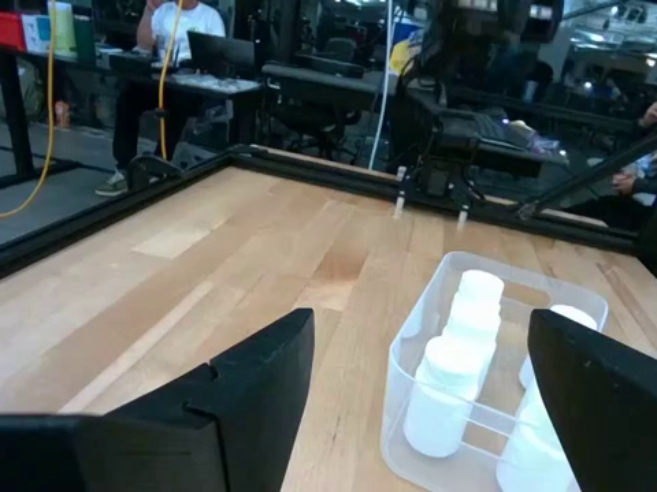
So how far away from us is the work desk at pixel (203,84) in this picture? 83.9 inches or so.
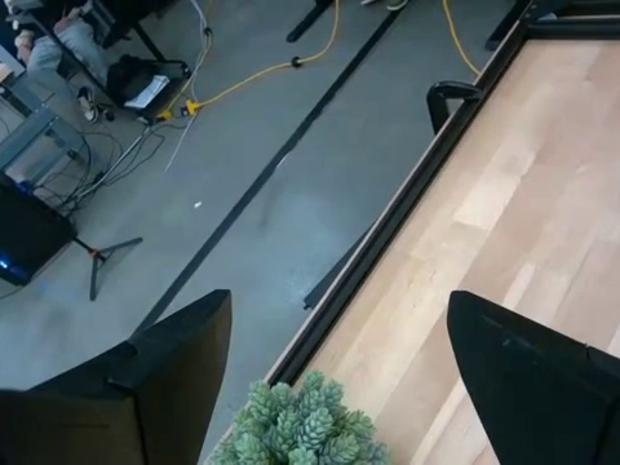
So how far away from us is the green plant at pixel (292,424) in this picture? 12.4 inches or so.
